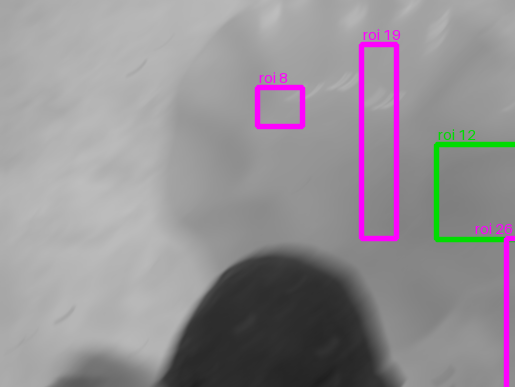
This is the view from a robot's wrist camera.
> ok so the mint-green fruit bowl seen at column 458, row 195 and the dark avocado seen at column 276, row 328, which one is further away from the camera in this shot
It's the mint-green fruit bowl.
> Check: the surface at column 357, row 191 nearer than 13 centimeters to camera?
no
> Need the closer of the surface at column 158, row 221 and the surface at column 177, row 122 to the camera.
Looks like the surface at column 177, row 122.
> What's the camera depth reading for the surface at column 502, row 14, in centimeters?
30.3 centimeters or so.
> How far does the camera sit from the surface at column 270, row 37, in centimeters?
It's roughly 26.7 centimeters from the lens.
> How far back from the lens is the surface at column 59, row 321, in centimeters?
It's roughly 27.1 centimeters from the lens.
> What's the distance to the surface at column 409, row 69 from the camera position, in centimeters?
The surface at column 409, row 69 sits about 26.0 centimeters away.
